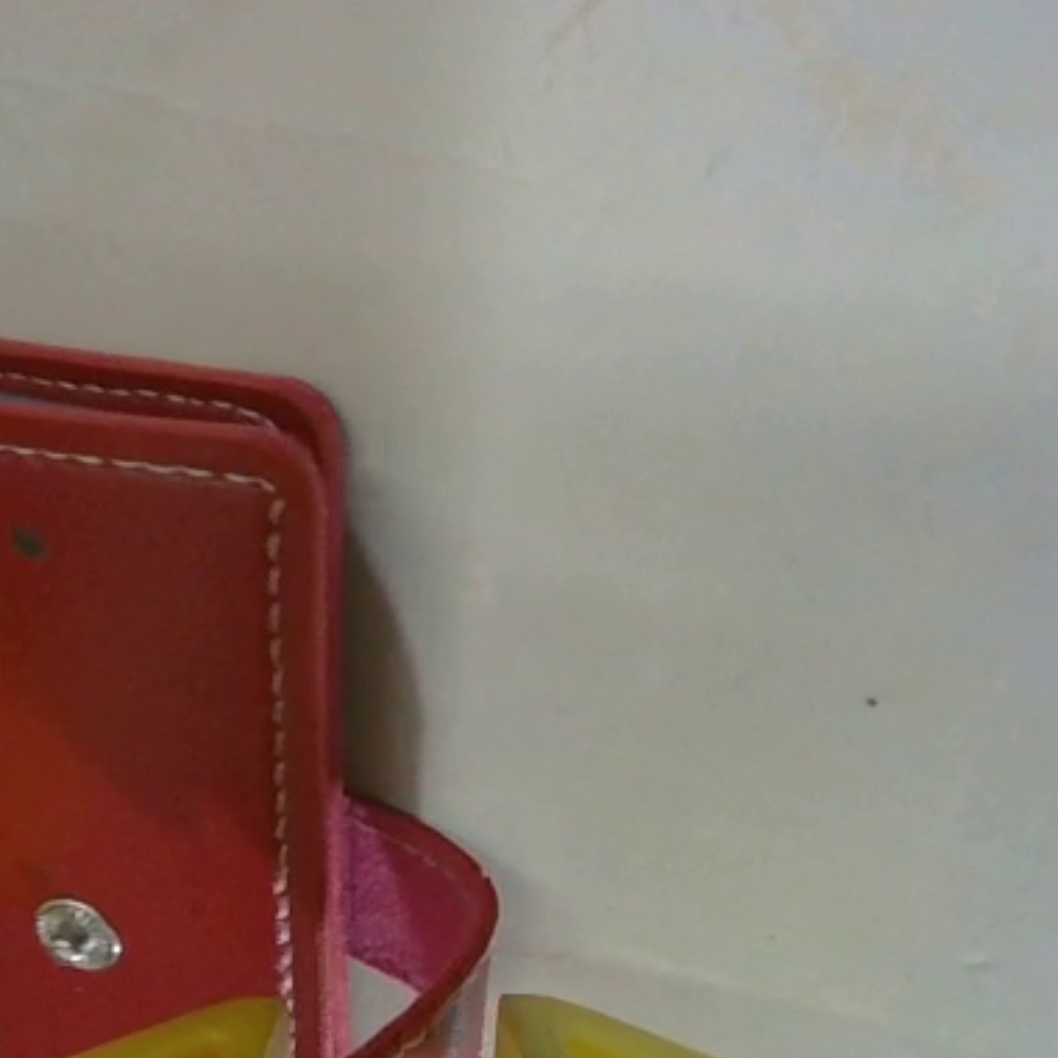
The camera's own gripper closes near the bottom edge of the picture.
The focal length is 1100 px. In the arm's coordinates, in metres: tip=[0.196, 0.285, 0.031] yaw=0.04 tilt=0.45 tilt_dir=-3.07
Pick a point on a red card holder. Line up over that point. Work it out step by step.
Red card holder: pixel (29, 583)
Where the gripper would land: (394, 1051)
Error right in the image ≈ -0.035 m
Error up in the image ≈ 0.037 m
Image right, in the arm's axes = (cos(yaw), sin(yaw)) = (cos(0.04), sin(0.04)) = (0.999, 0.040)
Image up, in the arm's axes = (-sin(yaw), cos(yaw)) = (-0.040, 0.999)
Move = error right * image right + error up * image up = -0.035 * (0.999, 0.040) + 0.037 * (-0.040, 0.999) = (-0.036, 0.036) m
New position = tip + move = (0.196, 0.285) + (-0.036, 0.036) = (0.160, 0.321) m
Length of the move = sqrt((-0.036)^2 + 0.036^2) = 0.051 m
Lined up to begin with (within 0.02 m)? 0.051 >= 0.02, so no
